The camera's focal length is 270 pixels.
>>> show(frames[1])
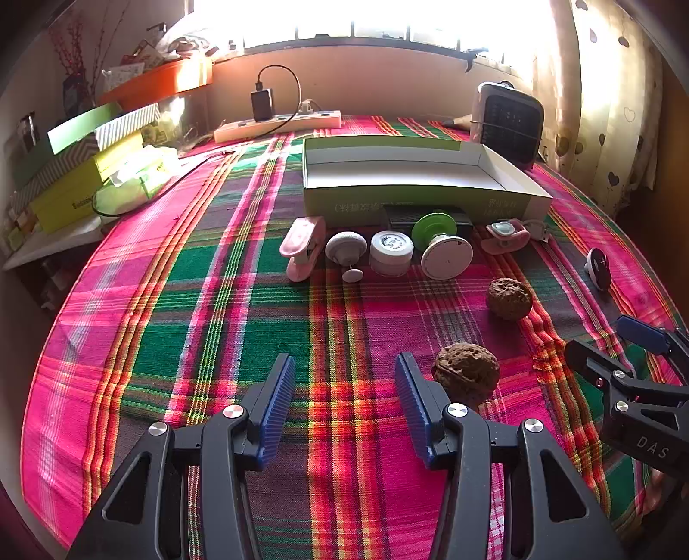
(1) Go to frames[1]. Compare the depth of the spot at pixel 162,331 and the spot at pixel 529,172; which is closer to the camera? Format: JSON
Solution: {"answer": "spot at pixel 162,331"}
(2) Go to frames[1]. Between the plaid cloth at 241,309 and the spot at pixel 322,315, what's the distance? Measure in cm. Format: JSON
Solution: {"answer_cm": 5.0}
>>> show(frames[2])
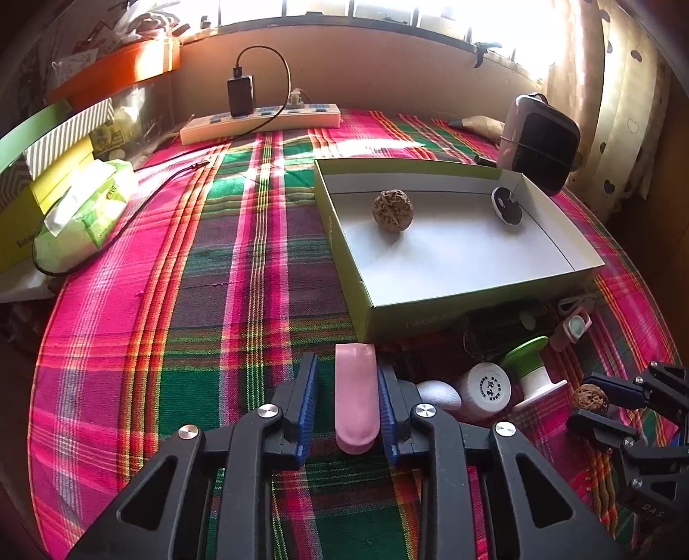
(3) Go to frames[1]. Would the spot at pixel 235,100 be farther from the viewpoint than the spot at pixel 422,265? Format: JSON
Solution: {"answer": true}
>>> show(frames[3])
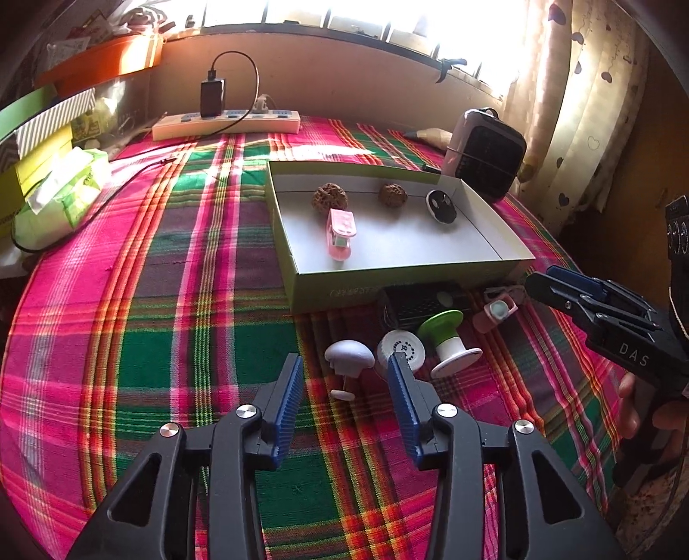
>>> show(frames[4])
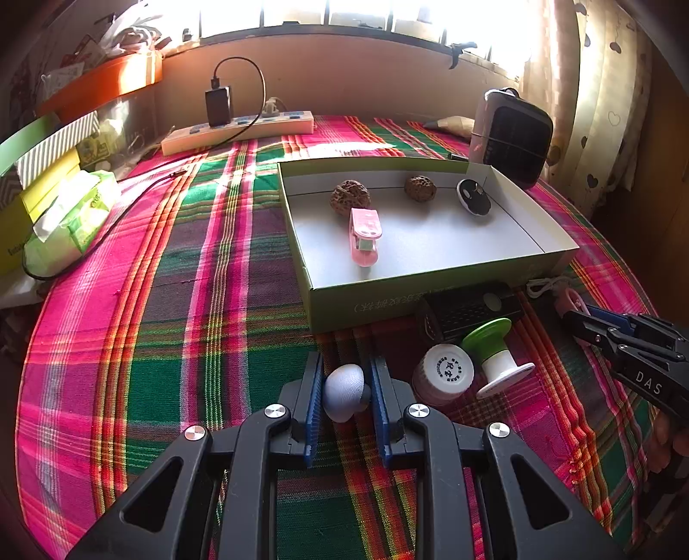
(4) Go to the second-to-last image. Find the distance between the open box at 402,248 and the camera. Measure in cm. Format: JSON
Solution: {"answer_cm": 22.6}
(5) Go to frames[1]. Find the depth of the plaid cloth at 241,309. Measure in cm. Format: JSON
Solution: {"answer_cm": 15.1}
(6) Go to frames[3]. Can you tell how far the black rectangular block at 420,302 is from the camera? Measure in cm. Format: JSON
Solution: {"answer_cm": 16.2}
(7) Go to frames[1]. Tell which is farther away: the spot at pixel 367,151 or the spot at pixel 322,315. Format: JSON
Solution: {"answer": "spot at pixel 367,151"}
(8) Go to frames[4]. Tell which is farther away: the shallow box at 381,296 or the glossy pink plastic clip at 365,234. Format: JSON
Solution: {"answer": "glossy pink plastic clip"}
